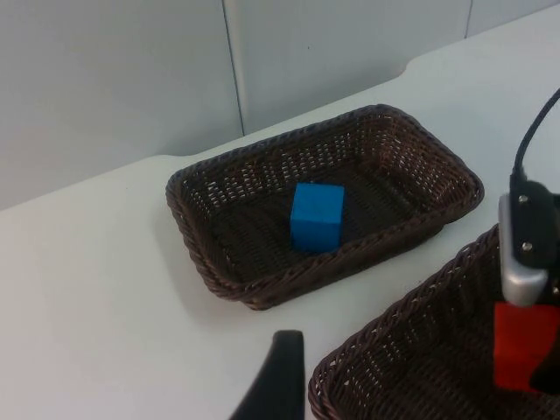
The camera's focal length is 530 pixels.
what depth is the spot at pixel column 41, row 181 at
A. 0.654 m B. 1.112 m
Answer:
A
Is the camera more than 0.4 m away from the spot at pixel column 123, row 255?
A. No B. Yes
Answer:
B
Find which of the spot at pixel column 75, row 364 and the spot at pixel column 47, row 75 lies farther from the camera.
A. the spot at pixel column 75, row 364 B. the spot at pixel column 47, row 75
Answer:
B
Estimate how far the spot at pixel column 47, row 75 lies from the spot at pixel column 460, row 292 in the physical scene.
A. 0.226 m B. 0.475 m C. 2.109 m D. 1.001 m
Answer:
B
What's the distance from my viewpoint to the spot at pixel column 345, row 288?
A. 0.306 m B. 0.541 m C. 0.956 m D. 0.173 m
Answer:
B
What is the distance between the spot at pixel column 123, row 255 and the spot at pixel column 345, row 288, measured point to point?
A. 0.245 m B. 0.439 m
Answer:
A
